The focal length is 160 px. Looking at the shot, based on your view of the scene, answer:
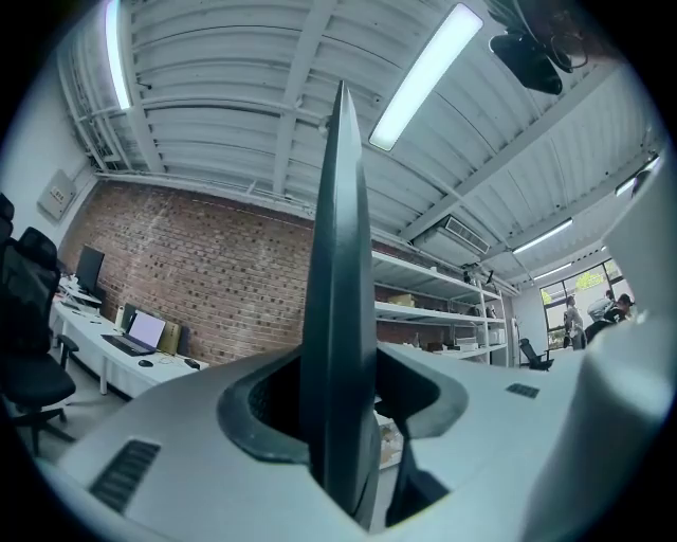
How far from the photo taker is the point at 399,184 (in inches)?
67.78

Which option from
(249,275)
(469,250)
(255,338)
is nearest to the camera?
(255,338)

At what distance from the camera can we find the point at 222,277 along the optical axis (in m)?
1.37

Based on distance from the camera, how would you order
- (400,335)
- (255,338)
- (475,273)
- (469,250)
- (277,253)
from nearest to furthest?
(255,338)
(277,253)
(400,335)
(469,250)
(475,273)

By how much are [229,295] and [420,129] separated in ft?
7.89

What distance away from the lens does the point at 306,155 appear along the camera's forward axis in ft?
4.91

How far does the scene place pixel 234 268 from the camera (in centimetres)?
144.7

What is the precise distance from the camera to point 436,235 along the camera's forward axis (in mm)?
1997

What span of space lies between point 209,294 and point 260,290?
506 millimetres

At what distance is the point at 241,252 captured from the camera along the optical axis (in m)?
1.52

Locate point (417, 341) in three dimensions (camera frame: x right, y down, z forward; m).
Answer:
(0.793, 0.733, 1.458)

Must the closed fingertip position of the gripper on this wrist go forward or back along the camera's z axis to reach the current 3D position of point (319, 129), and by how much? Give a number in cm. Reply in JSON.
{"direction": "forward", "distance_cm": 82.5}

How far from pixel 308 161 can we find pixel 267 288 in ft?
4.76

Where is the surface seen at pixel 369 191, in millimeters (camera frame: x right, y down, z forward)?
(379, -999, 1880)

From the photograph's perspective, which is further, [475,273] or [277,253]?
[475,273]

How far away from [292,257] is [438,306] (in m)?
2.24

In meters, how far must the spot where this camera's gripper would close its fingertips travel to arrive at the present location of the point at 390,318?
1.86

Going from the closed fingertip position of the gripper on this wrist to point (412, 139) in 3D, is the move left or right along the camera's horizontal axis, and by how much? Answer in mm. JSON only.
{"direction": "right", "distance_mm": 688}

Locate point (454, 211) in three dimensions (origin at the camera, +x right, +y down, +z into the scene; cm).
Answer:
(164.1, -84.3, 192.4)

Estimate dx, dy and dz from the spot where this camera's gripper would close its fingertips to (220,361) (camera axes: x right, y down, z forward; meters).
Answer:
(-1.076, 0.770, 1.006)

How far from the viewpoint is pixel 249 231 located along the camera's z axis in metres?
1.62

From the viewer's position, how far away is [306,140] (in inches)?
52.65

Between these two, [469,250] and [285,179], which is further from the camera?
[469,250]

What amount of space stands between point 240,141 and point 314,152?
2.830 feet

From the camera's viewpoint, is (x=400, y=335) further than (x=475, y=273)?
No

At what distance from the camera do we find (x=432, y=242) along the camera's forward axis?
2161 millimetres

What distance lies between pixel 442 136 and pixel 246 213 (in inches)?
88.52
